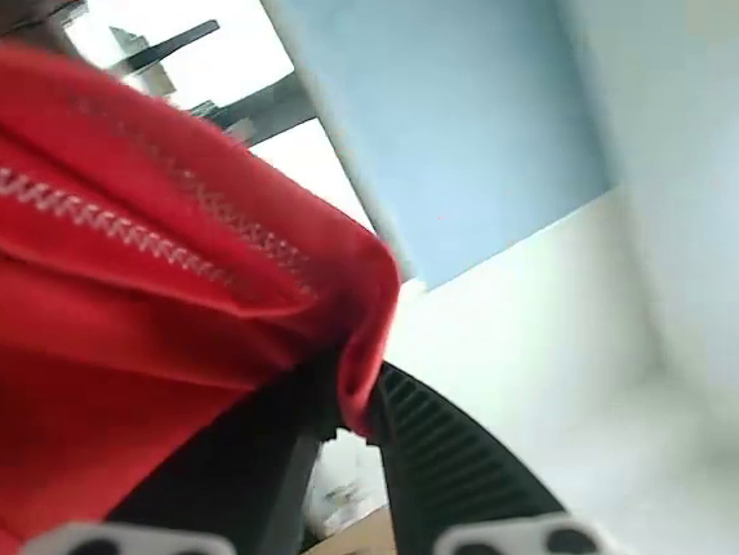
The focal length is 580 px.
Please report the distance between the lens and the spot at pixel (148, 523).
3.2 inches.
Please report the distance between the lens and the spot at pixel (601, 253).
106.3 inches.
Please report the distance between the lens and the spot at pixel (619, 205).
103.4 inches.
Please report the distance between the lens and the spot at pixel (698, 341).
104.4 inches.
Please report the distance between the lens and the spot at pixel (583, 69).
91.2 inches.
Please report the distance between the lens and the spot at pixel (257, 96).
84.1 inches.
